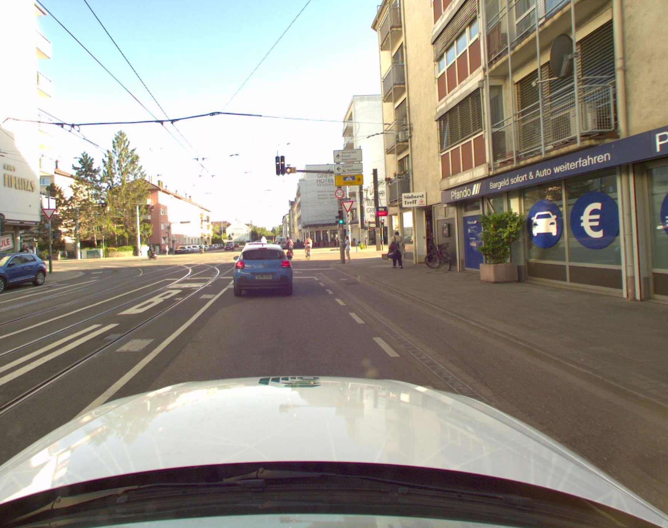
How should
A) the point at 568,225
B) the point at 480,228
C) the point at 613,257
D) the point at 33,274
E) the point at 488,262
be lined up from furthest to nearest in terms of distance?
the point at 33,274
the point at 480,228
the point at 488,262
the point at 568,225
the point at 613,257

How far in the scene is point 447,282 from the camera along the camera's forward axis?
37.2 feet

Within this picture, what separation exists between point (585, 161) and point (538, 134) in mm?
1362

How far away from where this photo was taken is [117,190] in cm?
5648

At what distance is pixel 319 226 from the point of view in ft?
220

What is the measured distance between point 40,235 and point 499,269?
6349 centimetres

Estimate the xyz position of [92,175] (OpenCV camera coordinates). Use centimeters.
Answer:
(-3738, -1340, 5171)

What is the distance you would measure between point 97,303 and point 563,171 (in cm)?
1150

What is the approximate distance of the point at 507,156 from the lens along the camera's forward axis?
1005 cm

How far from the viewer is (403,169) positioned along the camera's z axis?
19.8 m

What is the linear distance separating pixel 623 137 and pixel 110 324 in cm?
989

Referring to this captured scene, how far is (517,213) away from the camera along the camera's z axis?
10.5 m

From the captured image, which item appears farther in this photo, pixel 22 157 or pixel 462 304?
pixel 22 157

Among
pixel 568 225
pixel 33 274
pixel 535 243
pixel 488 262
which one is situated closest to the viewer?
pixel 568 225

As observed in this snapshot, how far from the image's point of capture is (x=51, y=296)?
10.8 meters

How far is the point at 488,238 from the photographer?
35.5 ft

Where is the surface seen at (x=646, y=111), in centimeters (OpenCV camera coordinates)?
(537, -265, 712)

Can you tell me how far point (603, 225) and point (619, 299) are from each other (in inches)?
62.2

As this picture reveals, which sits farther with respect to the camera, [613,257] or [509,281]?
[509,281]

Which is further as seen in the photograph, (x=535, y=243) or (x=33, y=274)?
(x=33, y=274)

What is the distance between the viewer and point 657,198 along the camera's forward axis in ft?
24.2

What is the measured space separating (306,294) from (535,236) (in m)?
6.14

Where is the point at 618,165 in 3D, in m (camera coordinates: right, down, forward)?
(5.24, -1.85, 7.64)
